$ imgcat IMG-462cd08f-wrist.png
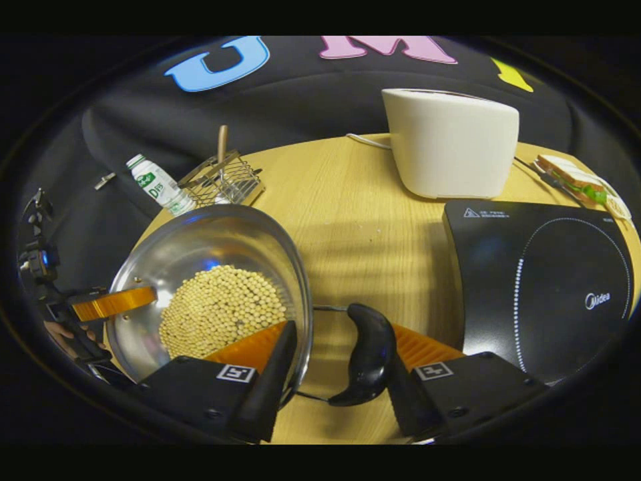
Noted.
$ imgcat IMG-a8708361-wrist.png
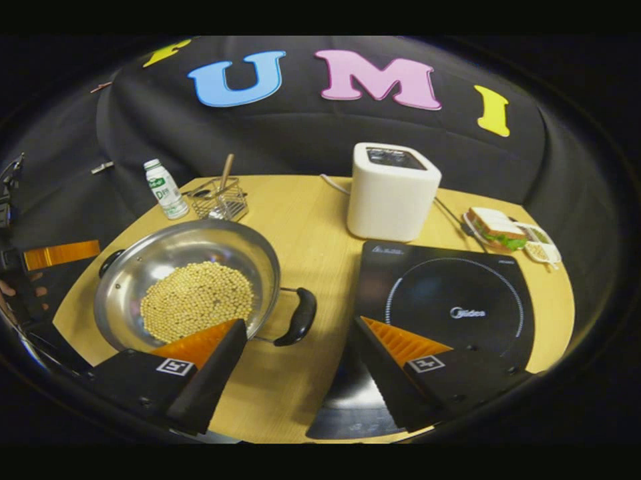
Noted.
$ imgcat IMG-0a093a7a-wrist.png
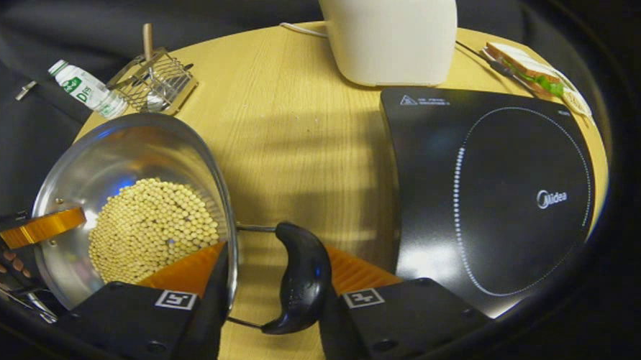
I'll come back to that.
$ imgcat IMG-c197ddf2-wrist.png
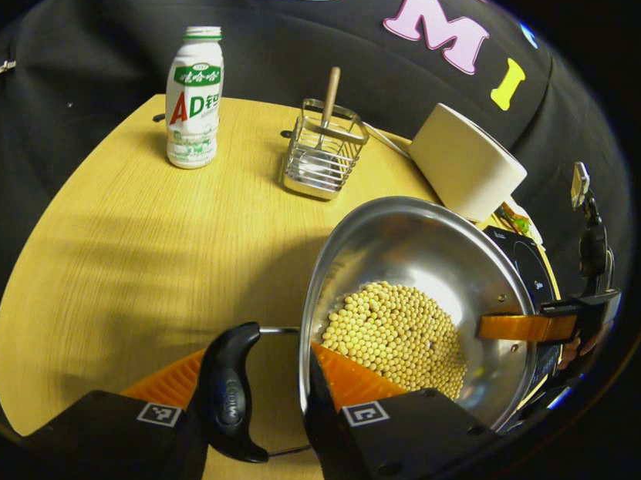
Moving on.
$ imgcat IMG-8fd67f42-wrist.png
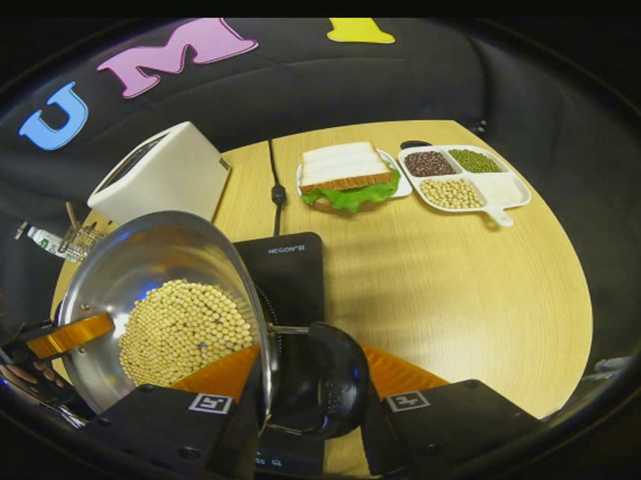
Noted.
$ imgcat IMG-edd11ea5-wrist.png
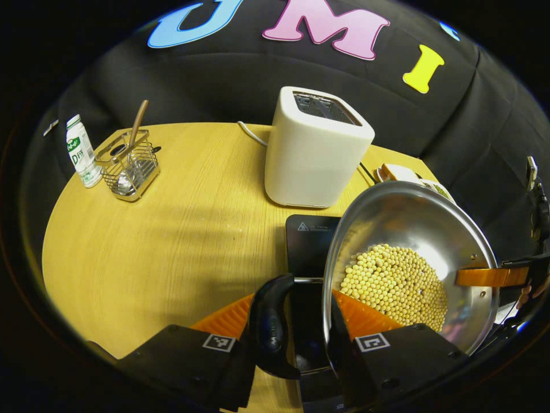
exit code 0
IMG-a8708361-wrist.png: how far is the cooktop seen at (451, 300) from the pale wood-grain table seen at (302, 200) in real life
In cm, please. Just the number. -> 40.0
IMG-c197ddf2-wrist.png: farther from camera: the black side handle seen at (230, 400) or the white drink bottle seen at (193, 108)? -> white drink bottle
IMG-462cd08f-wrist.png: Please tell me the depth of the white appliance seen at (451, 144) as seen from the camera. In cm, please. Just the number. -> 13.3
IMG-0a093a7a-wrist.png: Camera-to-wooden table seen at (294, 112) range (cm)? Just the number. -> 23.0
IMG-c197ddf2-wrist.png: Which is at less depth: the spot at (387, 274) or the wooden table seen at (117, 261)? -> wooden table seen at (117, 261)
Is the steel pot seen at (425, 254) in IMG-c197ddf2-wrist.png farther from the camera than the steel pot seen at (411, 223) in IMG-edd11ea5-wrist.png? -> yes
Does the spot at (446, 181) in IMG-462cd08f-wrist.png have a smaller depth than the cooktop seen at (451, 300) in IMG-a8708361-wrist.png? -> yes
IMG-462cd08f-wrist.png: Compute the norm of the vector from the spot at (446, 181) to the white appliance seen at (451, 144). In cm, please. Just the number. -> 5.5
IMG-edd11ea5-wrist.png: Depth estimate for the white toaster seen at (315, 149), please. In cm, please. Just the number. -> 21.1
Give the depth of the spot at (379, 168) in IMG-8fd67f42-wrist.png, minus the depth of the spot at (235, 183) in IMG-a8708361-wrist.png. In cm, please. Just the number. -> -16.4
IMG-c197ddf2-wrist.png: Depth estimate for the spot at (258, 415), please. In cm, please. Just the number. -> 12.9
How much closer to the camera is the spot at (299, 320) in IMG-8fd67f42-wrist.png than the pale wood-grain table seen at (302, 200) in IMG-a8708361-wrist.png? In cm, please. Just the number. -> 32.4
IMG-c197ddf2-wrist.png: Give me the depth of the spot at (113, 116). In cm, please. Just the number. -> 36.7
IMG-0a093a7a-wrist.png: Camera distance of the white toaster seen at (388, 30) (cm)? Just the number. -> 13.4
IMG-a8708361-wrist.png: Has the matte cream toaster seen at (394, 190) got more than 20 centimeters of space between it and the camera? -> yes
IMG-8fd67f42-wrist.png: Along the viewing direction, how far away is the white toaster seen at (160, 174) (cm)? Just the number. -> 20.1
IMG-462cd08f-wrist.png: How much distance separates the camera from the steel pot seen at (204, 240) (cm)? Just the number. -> 21.0
